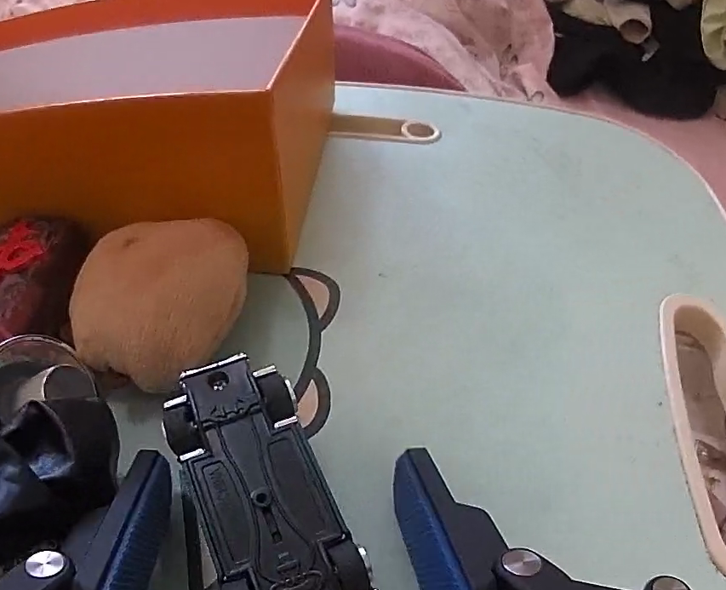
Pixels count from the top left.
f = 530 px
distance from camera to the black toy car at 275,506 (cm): 9.7
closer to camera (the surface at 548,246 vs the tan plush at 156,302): tan plush at 156,302
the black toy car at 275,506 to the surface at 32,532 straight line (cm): 4.9
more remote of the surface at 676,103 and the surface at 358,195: surface at 676,103
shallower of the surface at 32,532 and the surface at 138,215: surface at 32,532
